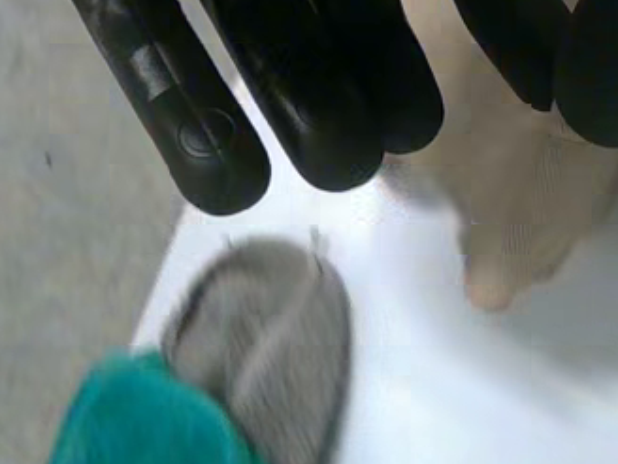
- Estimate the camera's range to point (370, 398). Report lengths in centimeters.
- around 23.7 cm
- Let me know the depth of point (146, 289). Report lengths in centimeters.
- around 58.0 cm
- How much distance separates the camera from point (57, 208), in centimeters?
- around 55.1 cm
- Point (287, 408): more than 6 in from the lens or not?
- yep
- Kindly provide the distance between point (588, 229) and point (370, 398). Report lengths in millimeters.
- around 95 mm
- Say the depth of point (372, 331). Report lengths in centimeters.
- around 25.0 cm
